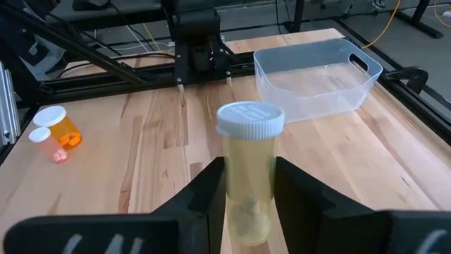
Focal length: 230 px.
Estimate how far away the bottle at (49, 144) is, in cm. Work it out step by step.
True size ≈ 6.3 cm
Edge pixels: (35, 130), (65, 160)
Size in the image = √((65 − 35)² + (160 − 130)²) = 42 px
Distance = focal length × true size / size in the image = 230 × 6.3 / 42 = 34.5 cm
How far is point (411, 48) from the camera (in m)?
2.207
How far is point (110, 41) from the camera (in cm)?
247.4
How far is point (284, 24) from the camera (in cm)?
272.3
